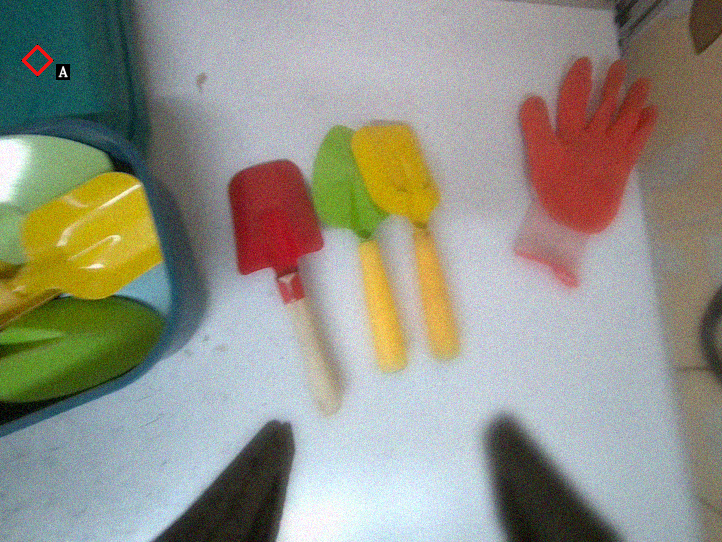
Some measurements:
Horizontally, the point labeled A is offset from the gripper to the left.
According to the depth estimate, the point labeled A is 21 cm from the camera.
